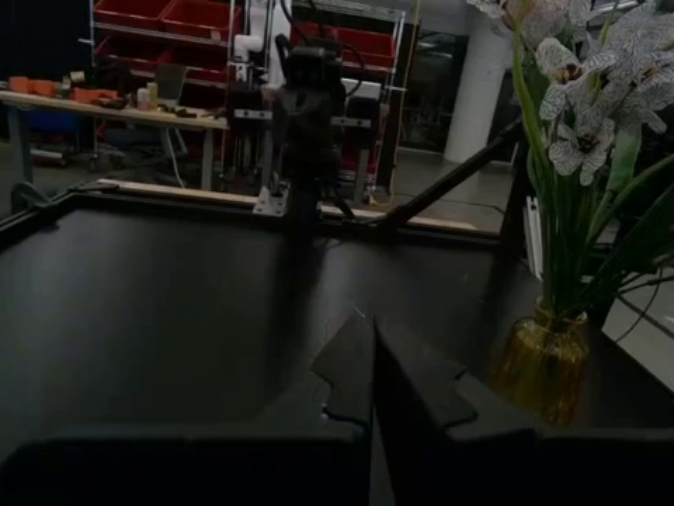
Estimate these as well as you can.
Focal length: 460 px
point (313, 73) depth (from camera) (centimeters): 57
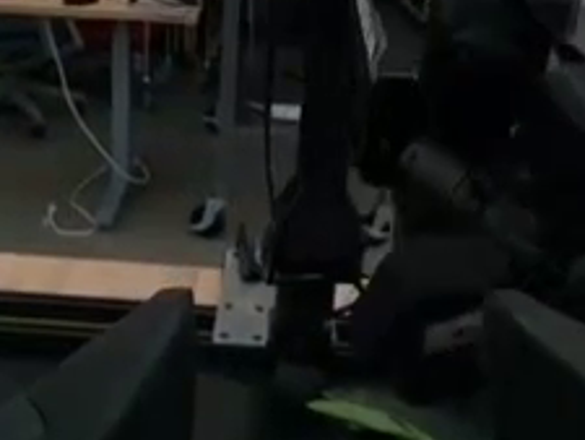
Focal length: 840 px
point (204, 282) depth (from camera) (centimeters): 92
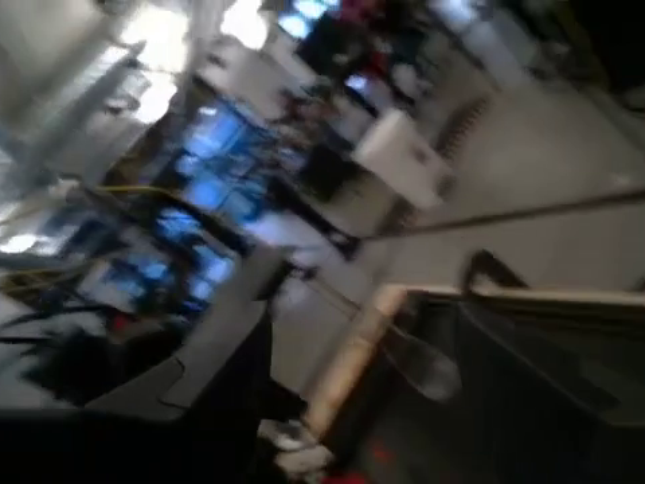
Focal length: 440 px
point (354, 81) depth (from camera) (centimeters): 471
